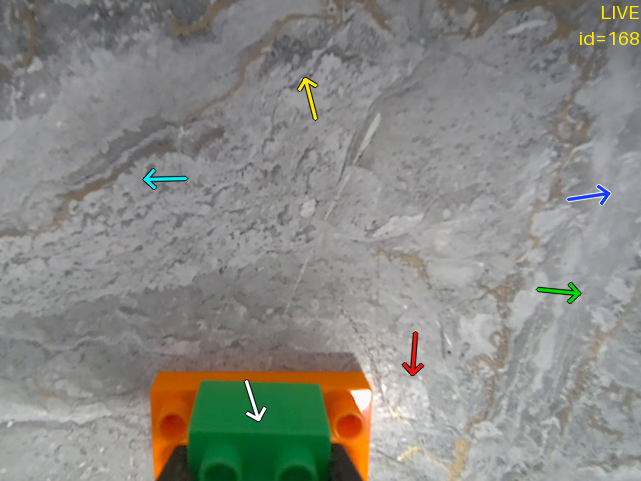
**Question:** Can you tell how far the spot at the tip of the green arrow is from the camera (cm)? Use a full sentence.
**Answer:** In this image, the depth of the spot at the tip of the green arrow is roughly 12.8 centimeters.

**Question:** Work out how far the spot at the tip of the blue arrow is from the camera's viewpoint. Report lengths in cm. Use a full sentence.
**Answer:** The depth of the spot at the tip of the blue arrow is 12.4 centimeters.

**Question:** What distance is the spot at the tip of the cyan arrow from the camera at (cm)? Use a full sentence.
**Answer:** From the lens, the spot at the tip of the cyan arrow is about 10.1 centimeters away.

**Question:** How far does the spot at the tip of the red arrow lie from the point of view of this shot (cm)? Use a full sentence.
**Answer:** The spot at the tip of the red arrow has a depth from the camera of 12.4 centimeters.

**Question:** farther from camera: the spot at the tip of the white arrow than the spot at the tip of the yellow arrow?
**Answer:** No.

